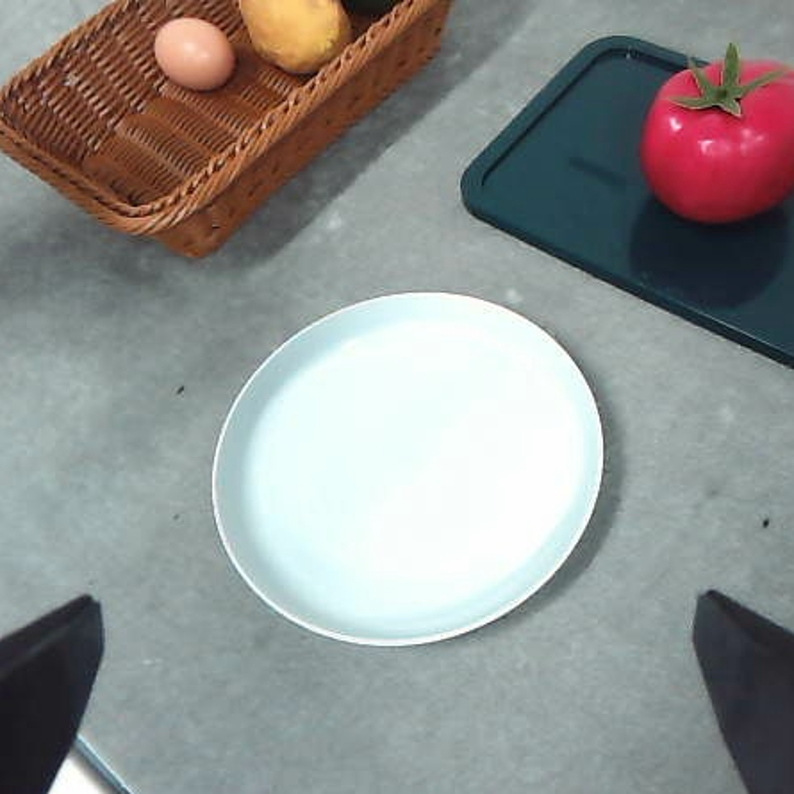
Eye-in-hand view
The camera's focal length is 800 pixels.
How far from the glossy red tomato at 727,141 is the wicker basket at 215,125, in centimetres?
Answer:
Roughly 32.3 centimetres in a straight line.
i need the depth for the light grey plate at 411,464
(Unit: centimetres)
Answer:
39.0 centimetres.
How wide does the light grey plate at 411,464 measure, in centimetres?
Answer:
About 18.5 centimetres across.
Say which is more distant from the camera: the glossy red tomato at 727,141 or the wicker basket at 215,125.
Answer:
Looks like the wicker basket.
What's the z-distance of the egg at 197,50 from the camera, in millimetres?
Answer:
The camera is 518 millimetres from the egg at 197,50.
